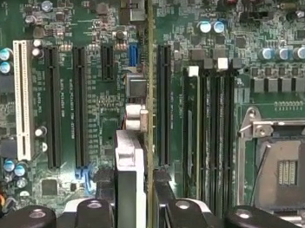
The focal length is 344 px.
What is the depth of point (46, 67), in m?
0.248
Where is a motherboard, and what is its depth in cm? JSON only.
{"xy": [61, 19], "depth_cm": 24.9}
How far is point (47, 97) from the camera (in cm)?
25.3
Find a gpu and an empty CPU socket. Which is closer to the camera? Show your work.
Gpu: at (130, 166), depth ≈ 13.5 cm
Empty CPU socket: at (287, 170), depth ≈ 26.1 cm
Compare the depths: 13.5 < 26.1
Answer: gpu
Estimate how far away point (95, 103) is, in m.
0.256
